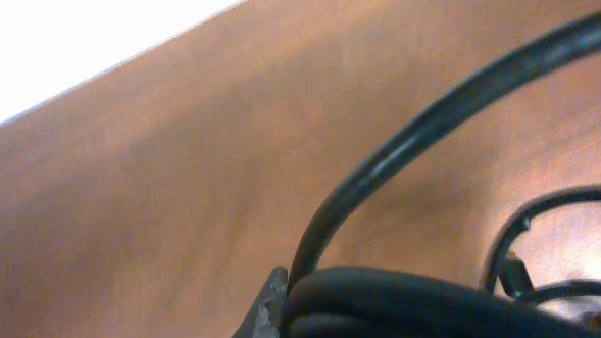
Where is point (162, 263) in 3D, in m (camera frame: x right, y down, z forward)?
(-0.142, 0.098, 0.342)

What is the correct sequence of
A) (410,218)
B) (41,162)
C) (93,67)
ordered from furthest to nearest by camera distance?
(93,67) → (41,162) → (410,218)

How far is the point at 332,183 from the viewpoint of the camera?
0.345 m

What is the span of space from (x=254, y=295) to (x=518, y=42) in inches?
15.78

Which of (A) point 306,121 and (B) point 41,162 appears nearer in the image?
(A) point 306,121

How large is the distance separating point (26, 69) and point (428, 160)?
50.9 cm

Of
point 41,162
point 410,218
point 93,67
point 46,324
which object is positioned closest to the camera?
point 410,218

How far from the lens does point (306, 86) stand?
40.2 centimetres

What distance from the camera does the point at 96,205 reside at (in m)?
0.386

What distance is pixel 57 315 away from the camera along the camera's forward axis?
1.115 feet

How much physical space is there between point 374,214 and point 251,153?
152 mm

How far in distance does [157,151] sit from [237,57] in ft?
0.525

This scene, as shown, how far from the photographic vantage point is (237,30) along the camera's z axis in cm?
46.2

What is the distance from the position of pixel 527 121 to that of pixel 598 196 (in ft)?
0.303

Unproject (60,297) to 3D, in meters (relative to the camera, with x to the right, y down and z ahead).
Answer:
(-0.252, 0.135, 0.347)

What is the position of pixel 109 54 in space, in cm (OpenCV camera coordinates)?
(-26.7, -16.0, 46.1)

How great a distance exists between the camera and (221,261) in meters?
0.332

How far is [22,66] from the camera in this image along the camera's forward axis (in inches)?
16.66

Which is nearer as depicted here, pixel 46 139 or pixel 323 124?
pixel 323 124

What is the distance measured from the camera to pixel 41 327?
0.337m

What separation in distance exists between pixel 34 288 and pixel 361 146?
0.385 meters

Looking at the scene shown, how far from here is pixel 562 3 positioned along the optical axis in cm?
38.5

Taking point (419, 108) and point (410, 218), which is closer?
point (410, 218)
